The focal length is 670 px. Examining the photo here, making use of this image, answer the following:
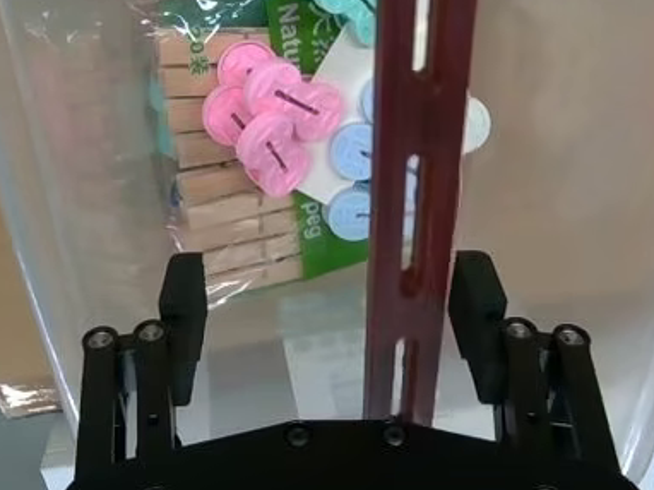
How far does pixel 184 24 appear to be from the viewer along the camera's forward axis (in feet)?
0.838

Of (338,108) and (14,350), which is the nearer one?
(338,108)

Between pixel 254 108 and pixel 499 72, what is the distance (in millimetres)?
134

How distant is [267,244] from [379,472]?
20.9 centimetres

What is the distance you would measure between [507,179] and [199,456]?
274 mm

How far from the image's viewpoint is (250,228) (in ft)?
1.025

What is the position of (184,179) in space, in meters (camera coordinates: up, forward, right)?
(0.029, 0.287, -0.062)

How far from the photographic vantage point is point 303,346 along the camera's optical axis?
0.316m

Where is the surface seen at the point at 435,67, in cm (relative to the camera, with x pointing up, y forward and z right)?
(3.5, 13.2, 2.1)

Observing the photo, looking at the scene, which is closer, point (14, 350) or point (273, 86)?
point (273, 86)

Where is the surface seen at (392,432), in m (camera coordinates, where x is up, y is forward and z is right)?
(-0.034, 0.126, 0.012)

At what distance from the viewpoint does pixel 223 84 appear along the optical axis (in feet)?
0.871

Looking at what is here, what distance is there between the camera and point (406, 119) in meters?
0.136

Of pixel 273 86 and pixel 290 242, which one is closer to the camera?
pixel 273 86

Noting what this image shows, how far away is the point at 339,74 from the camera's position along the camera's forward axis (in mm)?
272

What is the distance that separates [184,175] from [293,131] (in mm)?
54

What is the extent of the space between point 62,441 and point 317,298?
0.579ft

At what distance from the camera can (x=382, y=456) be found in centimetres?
12.1

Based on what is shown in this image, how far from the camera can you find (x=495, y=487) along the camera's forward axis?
0.117 meters

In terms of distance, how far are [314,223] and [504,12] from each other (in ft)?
0.429

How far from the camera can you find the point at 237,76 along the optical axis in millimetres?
265
